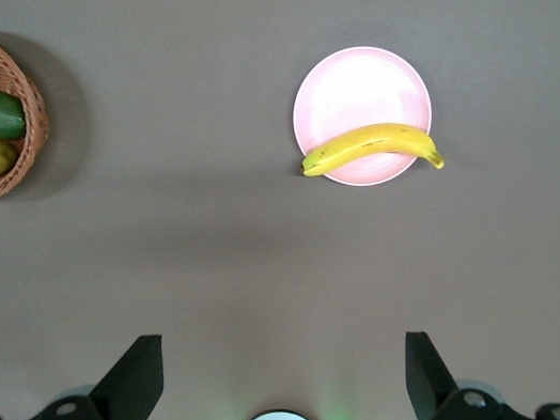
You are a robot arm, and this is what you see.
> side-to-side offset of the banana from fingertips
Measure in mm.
121 millimeters to the right to line up with the banana.
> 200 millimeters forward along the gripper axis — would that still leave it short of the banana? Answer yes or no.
Yes.
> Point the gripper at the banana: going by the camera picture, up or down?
The gripper should go up.
